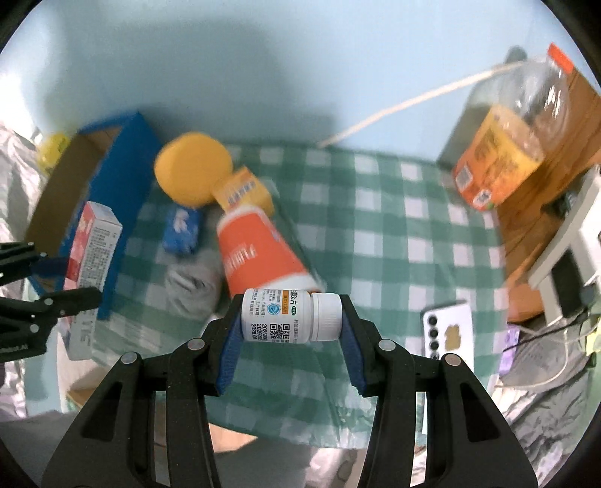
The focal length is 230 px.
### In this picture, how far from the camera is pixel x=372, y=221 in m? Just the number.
0.305

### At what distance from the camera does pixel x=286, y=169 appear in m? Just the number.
0.339

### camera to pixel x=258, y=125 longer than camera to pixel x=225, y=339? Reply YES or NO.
YES

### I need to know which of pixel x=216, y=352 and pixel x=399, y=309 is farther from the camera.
pixel x=399, y=309

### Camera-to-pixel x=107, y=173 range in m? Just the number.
0.244

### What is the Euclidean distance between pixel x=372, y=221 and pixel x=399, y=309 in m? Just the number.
0.125

